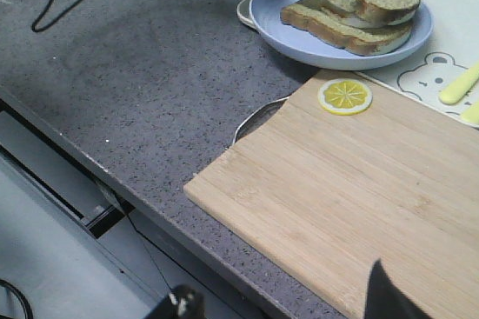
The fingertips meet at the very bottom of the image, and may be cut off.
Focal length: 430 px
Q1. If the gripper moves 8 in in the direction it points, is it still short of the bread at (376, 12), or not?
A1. Yes

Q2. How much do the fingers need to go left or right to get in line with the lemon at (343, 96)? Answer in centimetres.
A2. Around 7.1 cm right.

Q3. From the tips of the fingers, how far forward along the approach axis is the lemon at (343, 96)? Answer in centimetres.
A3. The lemon at (343, 96) is 37.8 cm ahead.

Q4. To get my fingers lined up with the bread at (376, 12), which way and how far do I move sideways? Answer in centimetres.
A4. Probably 10.9 cm right.

